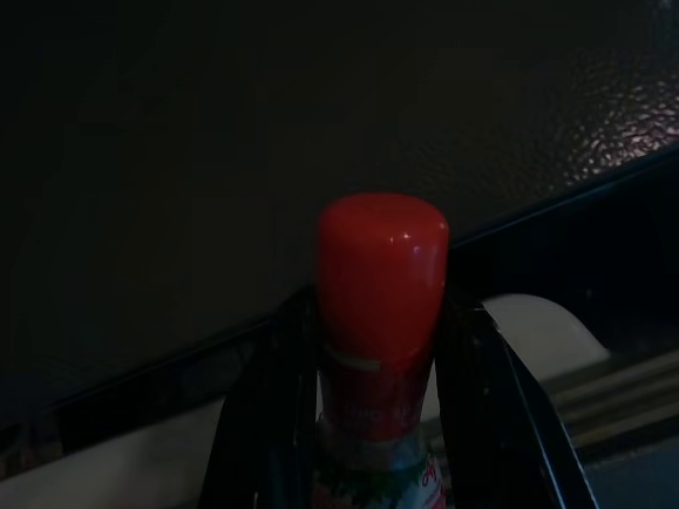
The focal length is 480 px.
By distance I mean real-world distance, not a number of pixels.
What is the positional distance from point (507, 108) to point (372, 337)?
0.16 meters

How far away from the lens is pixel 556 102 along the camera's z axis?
0.20 meters

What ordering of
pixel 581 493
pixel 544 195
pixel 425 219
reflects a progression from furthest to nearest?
pixel 544 195 > pixel 425 219 > pixel 581 493

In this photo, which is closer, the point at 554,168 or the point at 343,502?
the point at 343,502

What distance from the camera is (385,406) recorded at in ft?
0.29

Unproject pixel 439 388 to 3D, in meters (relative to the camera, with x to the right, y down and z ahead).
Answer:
(0.019, 0.025, 0.089)

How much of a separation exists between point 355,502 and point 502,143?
0.16 m

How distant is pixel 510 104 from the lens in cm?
20.3

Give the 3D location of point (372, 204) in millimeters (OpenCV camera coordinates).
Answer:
(6, -9, 86)

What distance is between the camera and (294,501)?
0.221 ft

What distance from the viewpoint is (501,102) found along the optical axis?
0.20 metres

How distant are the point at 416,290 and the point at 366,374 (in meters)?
0.02

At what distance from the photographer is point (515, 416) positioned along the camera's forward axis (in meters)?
0.07

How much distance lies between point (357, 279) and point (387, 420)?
30mm

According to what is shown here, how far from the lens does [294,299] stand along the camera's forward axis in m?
0.09

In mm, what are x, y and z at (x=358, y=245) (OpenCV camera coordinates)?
(3, -1, 80)

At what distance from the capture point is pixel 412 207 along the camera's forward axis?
8.6 centimetres

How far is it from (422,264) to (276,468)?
0.04 metres

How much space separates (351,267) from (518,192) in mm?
135

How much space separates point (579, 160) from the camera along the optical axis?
0.19m

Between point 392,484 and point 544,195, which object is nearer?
point 392,484

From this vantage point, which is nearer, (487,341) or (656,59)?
(487,341)

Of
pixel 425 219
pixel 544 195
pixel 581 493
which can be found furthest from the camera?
pixel 544 195
